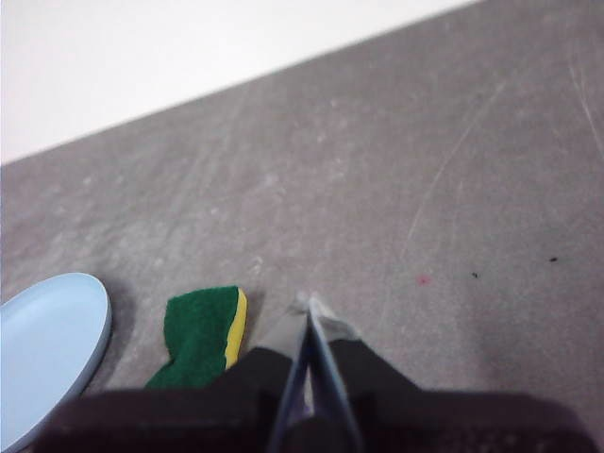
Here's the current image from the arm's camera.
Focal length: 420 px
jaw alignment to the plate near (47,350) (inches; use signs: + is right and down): (-10.1, 7.6)
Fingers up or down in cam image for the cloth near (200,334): down
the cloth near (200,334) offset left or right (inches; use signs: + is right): -3.3
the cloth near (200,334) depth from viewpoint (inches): 12.8
